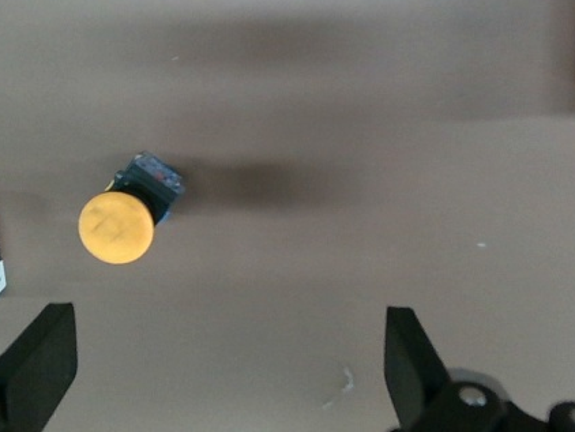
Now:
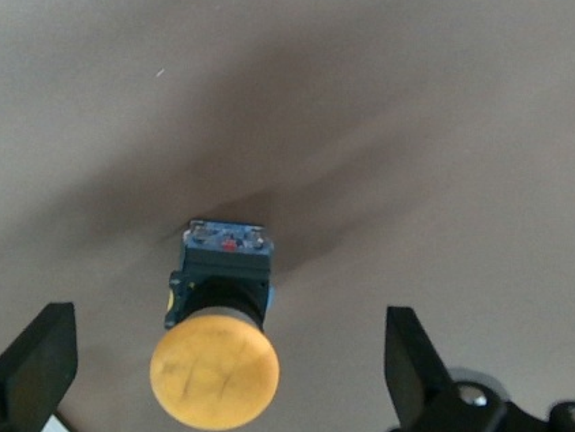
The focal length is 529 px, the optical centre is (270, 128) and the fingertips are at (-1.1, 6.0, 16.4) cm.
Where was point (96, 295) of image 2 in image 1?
[63, 164]
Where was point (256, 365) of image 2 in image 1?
[140, 233]
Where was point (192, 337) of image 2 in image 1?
[116, 201]
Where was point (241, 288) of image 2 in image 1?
[153, 199]
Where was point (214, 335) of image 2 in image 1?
[128, 206]
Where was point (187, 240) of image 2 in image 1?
[136, 160]
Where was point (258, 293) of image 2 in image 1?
[160, 208]
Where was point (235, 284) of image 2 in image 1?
[150, 195]
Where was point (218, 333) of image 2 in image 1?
[130, 205]
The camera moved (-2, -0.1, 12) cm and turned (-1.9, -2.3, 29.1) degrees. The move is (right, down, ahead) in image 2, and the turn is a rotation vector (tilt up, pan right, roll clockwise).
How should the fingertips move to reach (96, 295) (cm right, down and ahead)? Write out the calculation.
Same point in image 1: (63, 164)
Lens distortion: small
Corrected for the turn = (63, 164) rotated by (1.9, 2.3, -29.1) degrees = (125, 236)
Parallax in y = 236 − 295 = -59 px
Pixels from centre = 236 − 128 = 108 px
Depth = (focal length × move down − pixels from centre × move ahead) ÷ parallax = (529 × (-0.1) − 108 × 12) ÷ (-59) = (-52.9 − 1296) ÷ (-59) = -1348.9 ÷ (-59) = 22.9 cm
Right of the camera = (x − centre x) × depth ÷ focal length = (96 − 270) × 22.9 ÷ 529 = -7.5 cm
Down from the camera = (y − centre y) × depth ÷ focal length = (295 − 128) × 22.9 ÷ 529 = 7.2 cm
From the fingertips = (right, down, depth) − fingertips = (-7.5, 7.2, 22.9) − (-1.1, 6.0, 16.4) = (-6.4, 1.2, 6.5) cm
Between the fingers? no
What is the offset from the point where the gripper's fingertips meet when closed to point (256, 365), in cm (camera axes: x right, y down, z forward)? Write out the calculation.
Same point in image 1: (140, 233)
Lens distortion: small
Corrected for the turn = (140, 233) rotated by (1.9, 2.3, -29.1) degrees = (224, 259)
Parallax in y = 259 − 365 = -106 px
Pixels from centre = 259 − 128 = 131 px
Depth = (focal length × move down − pixels from centre × move ahead) ÷ parallax = (529 × (-0.1) − 131 × 12) ÷ (-106) = (-52.9 − 1572) ÷ (-106) = -1624.9 ÷ (-106) = 15.3 cm
Right of the camera = (x − centre x) × depth ÷ focal length = (256 − 270) × 15.3 ÷ 529 = -0.4 cm
Down from the camera = (y − centre y) × depth ÷ focal length = (365 − 128) × 15.3 ÷ 529 = 6.9 cm
From the fingertips = (right, down, depth) − fingertips = (-0.4, 6.9, 15.3) − (-1.1, 6.0, 16.4) = (0.7, 0.9, -1.1) cm
Between the fingers? yes
